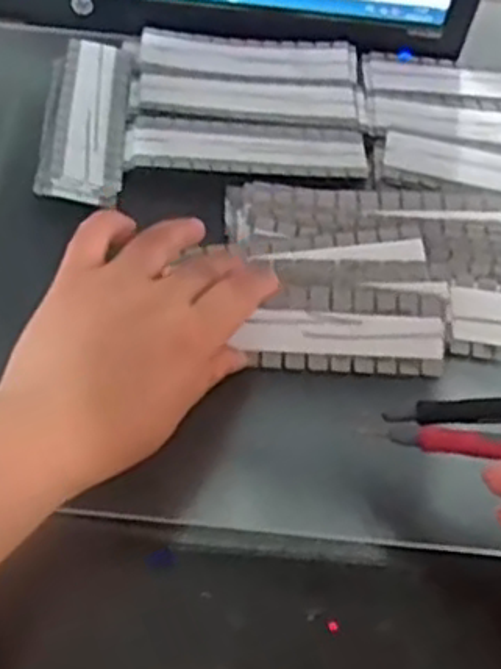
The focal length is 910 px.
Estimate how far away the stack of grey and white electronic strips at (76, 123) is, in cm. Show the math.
Endpoints: (99, 42), (75, 201)
Physical span ≈ 9.1 cm
Span in pixels = √((99 - 75)² + (201 - 42)²) = 161 px
Depth = focal length × physical span / span in pixels = 910 × 9.1 / 161 = 51.4 cm
